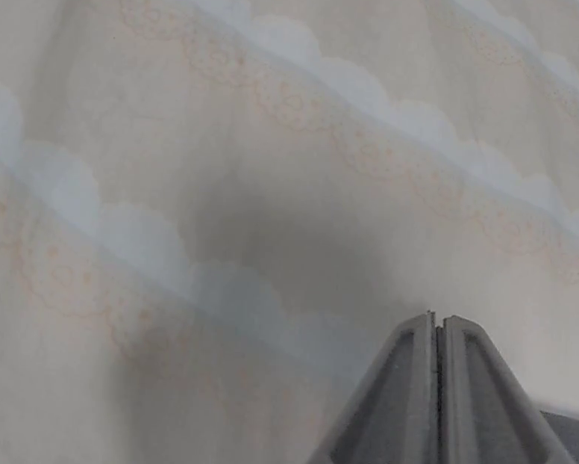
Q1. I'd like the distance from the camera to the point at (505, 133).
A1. The camera is 5.2in from the point at (505, 133).

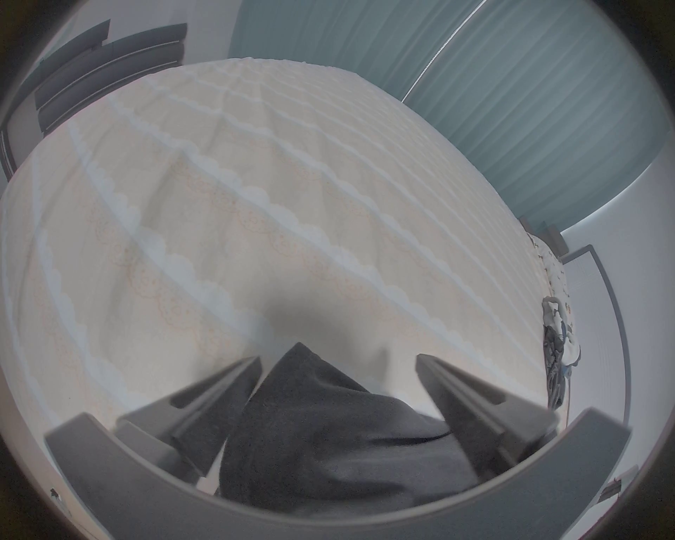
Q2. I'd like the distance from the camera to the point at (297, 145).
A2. The camera is 7.0in from the point at (297, 145).

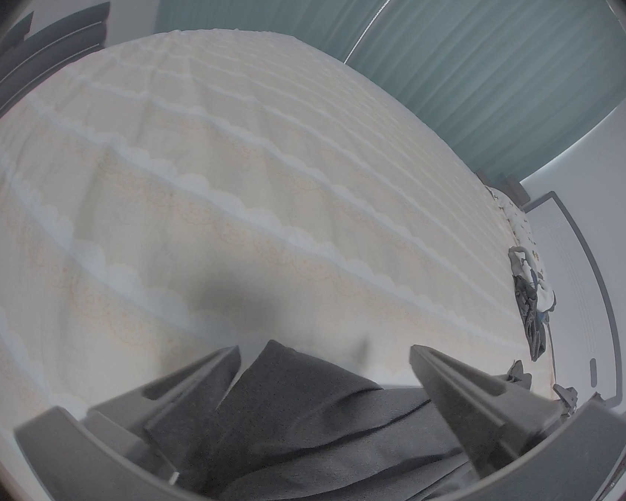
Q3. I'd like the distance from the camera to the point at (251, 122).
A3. The camera is 7.1in from the point at (251, 122).

